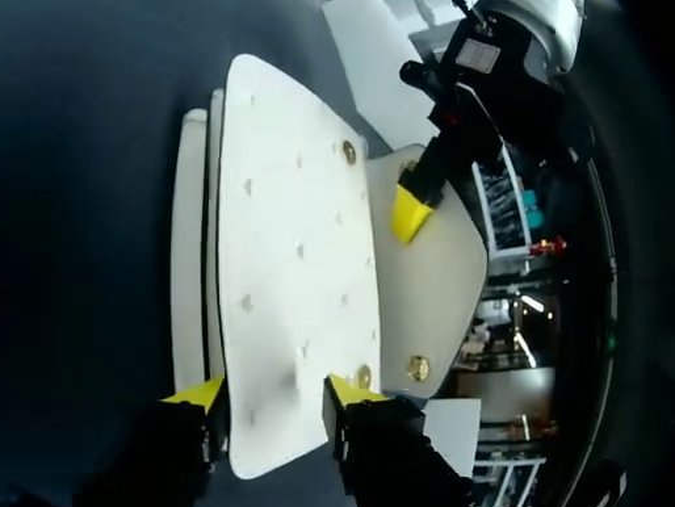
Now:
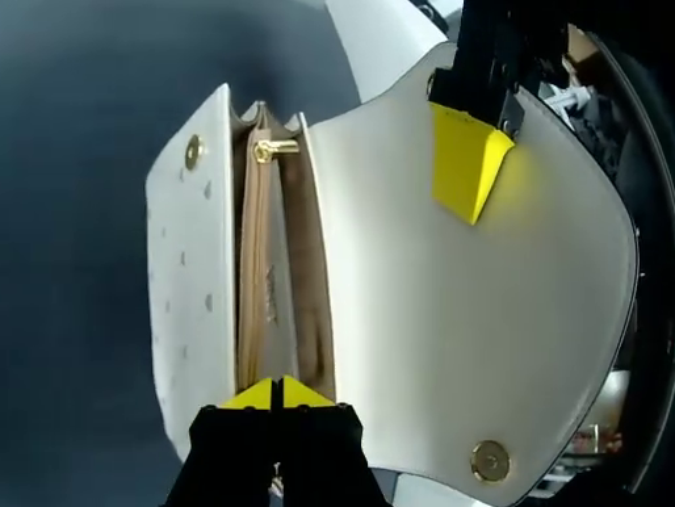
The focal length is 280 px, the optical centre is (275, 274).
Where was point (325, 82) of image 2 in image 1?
[331, 78]
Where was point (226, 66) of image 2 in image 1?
[266, 42]
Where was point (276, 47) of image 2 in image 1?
[296, 35]
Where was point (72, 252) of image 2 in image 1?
[103, 189]
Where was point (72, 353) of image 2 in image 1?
[97, 348]
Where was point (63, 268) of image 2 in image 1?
[87, 210]
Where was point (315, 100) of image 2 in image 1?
[328, 92]
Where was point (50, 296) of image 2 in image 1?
[61, 252]
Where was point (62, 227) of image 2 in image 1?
[90, 151]
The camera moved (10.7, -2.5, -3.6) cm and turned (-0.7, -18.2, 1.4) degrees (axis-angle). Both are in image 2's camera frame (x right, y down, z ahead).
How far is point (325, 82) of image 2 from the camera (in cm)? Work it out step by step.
Same point in image 1: (331, 78)
Lens distortion: too large to triangulate
Depth by eye ≈ 32.9 cm
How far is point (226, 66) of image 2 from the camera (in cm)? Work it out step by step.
Same point in image 1: (266, 42)
Lens distortion: too large to triangulate
Depth by eye ≈ 25.3 cm
